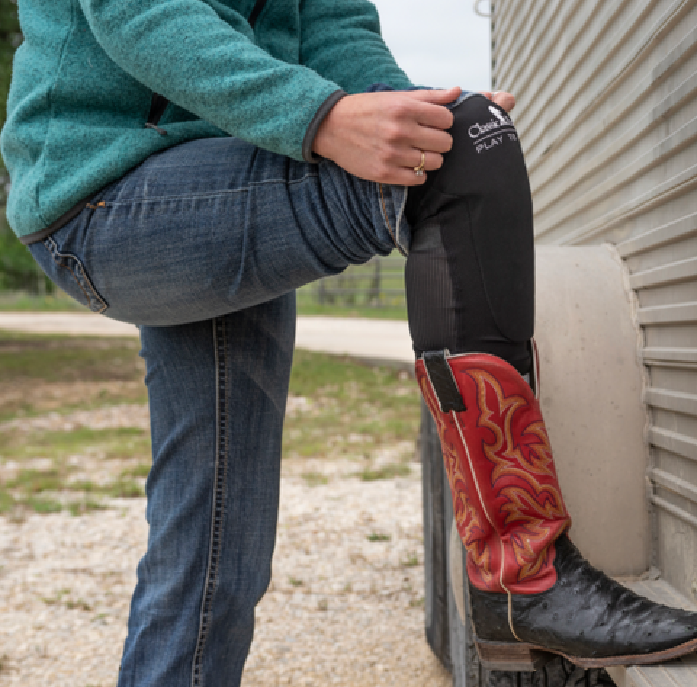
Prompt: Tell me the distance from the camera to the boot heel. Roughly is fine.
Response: The depth of the boot heel is 44 inches.

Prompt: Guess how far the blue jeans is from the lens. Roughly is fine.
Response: The blue jeans lie at roughly 50 inches from the camera.

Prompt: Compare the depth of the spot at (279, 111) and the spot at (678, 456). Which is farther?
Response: Of the spot at (279, 111) and the spot at (678, 456), the one with the larger depth is the spot at (678, 456).

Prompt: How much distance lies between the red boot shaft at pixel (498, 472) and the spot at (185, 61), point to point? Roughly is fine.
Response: The distance from the red boot shaft at pixel (498, 472) to the spot at (185, 61) is 19 inches.

